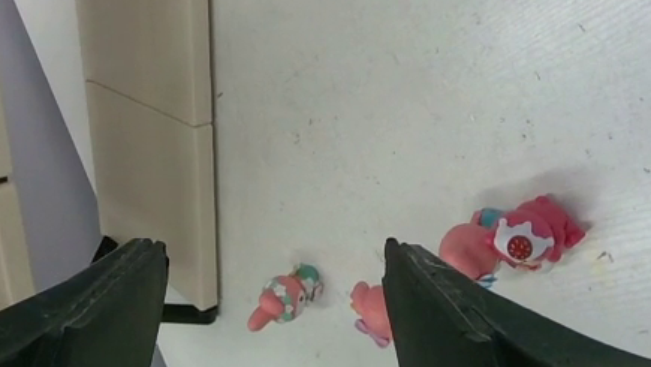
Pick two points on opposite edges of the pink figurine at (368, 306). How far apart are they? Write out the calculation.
Actual span ≈ 4.5 cm
Endpoints: (364, 283), (376, 343)
Span in the image = sqrt((376 - 364)^2 + (343 - 283)^2) = 61 px
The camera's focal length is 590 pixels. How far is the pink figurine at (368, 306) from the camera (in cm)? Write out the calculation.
Distance from the camera = focal length * actual span / span in the image = 590 * 4.5 / 61 = 43.5 cm
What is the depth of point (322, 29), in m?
0.48
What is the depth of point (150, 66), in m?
0.63
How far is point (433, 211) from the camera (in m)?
0.44
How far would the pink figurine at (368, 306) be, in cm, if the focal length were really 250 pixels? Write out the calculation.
Distance from the camera = focal length * actual span / span in the image = 250 * 4.5 / 61 = 18.4 cm
